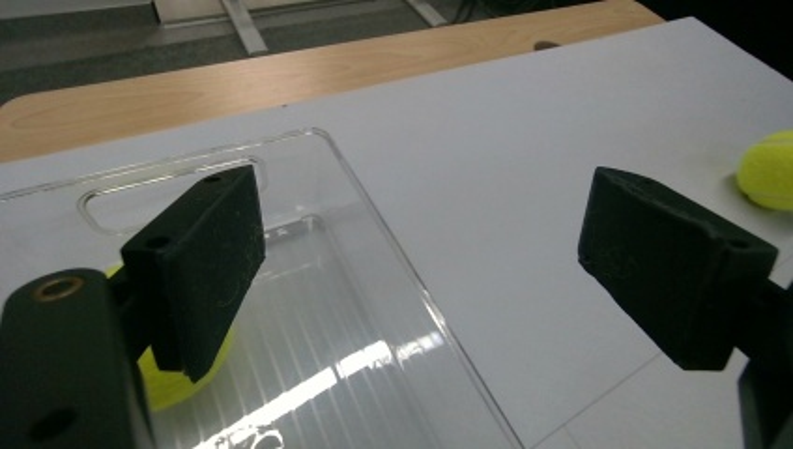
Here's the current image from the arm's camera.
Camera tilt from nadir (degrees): 37°
